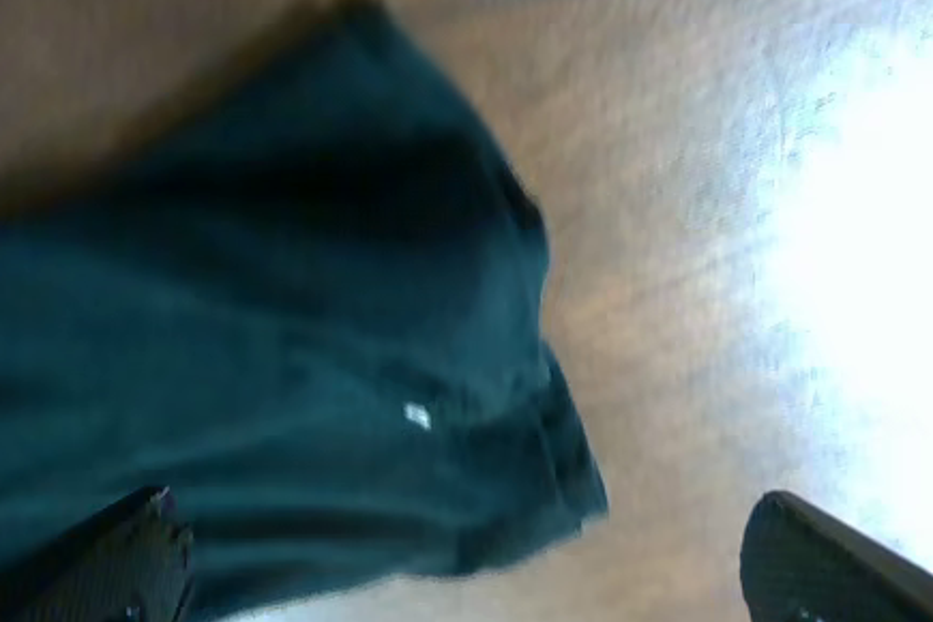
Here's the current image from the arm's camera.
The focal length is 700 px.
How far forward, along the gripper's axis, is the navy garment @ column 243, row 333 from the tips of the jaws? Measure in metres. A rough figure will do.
0.08 m along the approach axis.

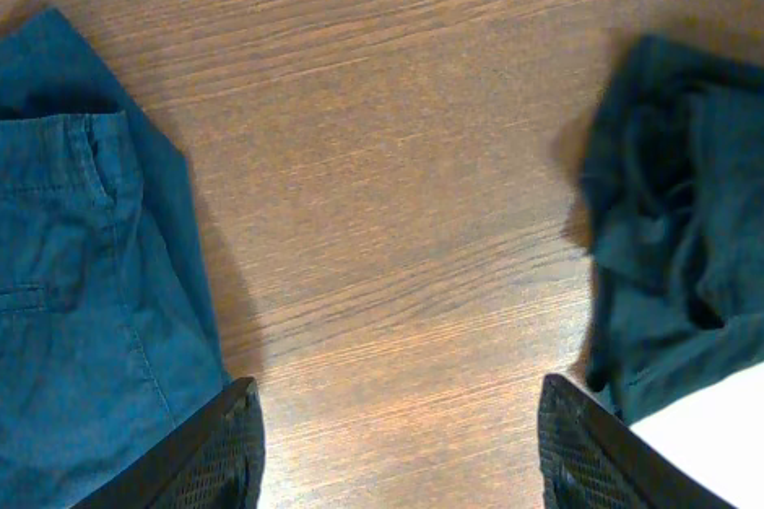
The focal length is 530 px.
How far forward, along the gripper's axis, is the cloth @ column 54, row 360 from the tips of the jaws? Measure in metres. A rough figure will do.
0.16 m along the approach axis.

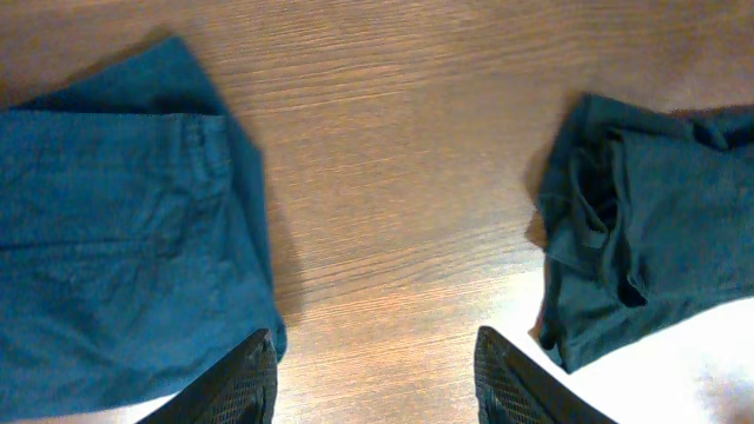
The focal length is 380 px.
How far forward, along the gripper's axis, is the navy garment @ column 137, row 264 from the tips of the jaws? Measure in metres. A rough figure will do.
0.18 m along the approach axis.

